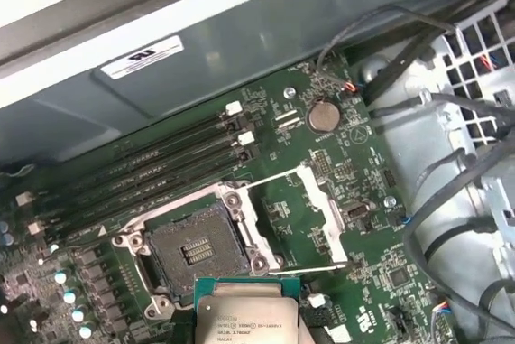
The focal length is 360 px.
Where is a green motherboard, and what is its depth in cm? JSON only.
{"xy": [287, 142], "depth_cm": 24.4}
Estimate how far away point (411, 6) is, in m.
0.222
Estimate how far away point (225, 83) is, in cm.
22.4
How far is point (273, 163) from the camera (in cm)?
24.5
